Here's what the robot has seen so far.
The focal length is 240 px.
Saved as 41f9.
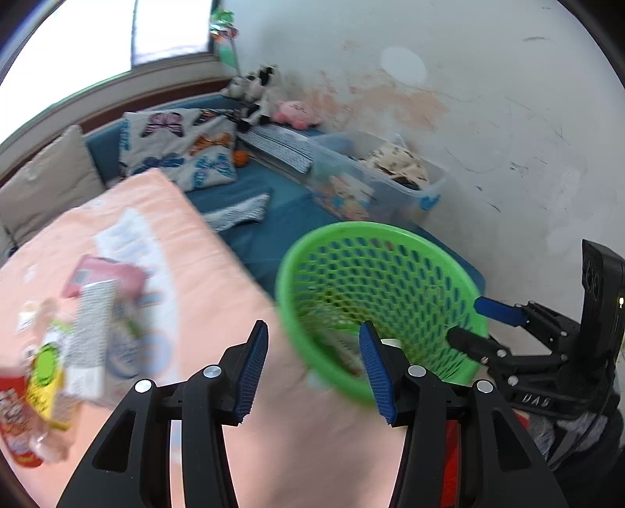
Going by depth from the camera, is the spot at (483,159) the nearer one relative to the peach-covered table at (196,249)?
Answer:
No
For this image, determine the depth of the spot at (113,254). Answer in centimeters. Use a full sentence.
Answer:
The camera sees the spot at (113,254) at a depth of 26 cm.
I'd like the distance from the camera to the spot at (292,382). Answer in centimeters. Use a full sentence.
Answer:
The camera depth at the spot at (292,382) is 19 cm.
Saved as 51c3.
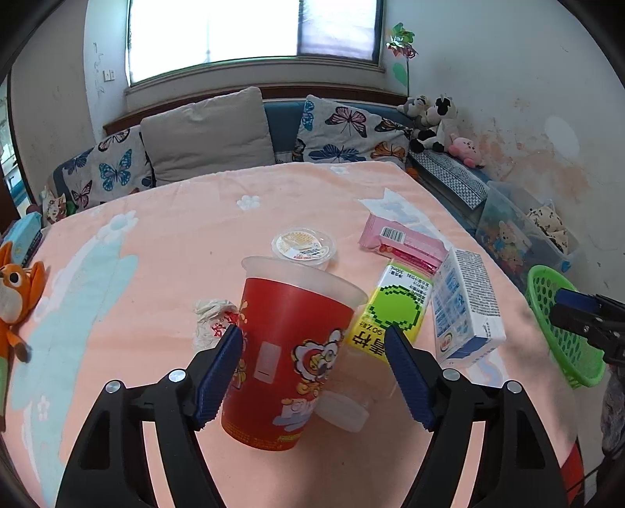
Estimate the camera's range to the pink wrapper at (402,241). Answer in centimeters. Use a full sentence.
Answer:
From the viewpoint of this photo, the pink wrapper at (402,241) is 28 cm away.
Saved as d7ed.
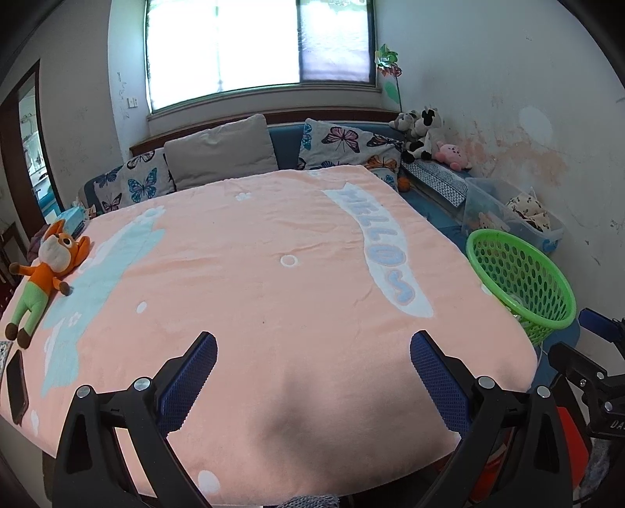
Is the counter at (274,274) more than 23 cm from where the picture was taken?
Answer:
Yes
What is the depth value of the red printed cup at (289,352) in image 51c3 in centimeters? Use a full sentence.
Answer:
The camera's distance to the red printed cup at (289,352) in image 51c3 comes out to 12 cm.
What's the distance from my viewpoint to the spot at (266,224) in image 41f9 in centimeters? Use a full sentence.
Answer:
The z-distance from the camera to the spot at (266,224) in image 41f9 is 78 cm.
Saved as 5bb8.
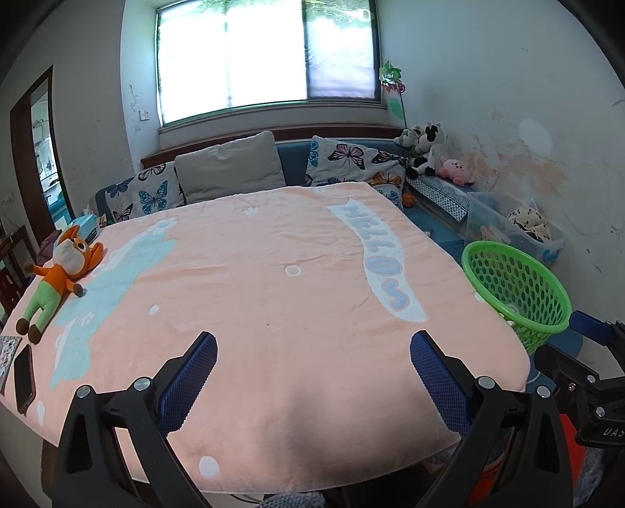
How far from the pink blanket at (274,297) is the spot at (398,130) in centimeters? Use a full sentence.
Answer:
The spot at (398,130) and the pink blanket at (274,297) sit about 179 cm from each other.
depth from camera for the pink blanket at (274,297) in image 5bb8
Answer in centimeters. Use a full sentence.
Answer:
The camera is separated from the pink blanket at (274,297) in image 5bb8 by 33 cm.
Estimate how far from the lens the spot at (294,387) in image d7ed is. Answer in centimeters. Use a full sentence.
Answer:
The camera sees the spot at (294,387) in image d7ed at a depth of 20 cm.
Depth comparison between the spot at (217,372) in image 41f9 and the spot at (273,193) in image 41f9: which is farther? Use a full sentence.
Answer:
For the spot at (217,372) in image 41f9 versus the spot at (273,193) in image 41f9, the deeper object is the spot at (273,193) in image 41f9.
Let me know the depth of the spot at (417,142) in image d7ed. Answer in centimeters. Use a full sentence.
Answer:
The spot at (417,142) in image d7ed sits 121 cm from the camera.
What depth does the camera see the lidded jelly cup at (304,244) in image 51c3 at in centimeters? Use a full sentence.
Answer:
The distance between the lens and the lidded jelly cup at (304,244) in image 51c3 is 26 cm.
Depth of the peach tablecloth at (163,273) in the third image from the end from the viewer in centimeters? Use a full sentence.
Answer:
The photo places the peach tablecloth at (163,273) in the third image from the end at a depth of 26 cm.
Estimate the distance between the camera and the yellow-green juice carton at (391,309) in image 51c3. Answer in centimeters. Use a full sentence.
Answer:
The range from the camera to the yellow-green juice carton at (391,309) in image 51c3 is 19 cm.
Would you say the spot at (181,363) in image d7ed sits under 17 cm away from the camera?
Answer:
Yes
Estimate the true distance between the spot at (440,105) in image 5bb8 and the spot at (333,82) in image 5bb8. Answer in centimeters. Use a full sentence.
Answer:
The distance of the spot at (440,105) in image 5bb8 from the spot at (333,82) in image 5bb8 is about 105 cm.
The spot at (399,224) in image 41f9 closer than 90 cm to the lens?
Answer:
Yes
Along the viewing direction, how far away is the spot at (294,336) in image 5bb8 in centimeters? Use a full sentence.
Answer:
From the look of it, the spot at (294,336) in image 5bb8 is 27 cm from the camera.
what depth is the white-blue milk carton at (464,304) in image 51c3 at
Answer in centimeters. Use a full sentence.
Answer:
Relative to the camera, the white-blue milk carton at (464,304) in image 51c3 sits at a depth of 18 cm.
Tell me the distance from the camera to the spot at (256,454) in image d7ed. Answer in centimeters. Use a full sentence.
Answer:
Measured from the camera, the spot at (256,454) in image d7ed is 15 cm away.
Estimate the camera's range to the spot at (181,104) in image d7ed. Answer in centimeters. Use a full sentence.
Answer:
The camera sees the spot at (181,104) in image d7ed at a depth of 145 cm.
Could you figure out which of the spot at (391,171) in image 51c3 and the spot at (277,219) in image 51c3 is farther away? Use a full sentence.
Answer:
In terms of distance to the camera, between the spot at (391,171) in image 51c3 and the spot at (277,219) in image 51c3 the larger belongs to the spot at (391,171) in image 51c3.
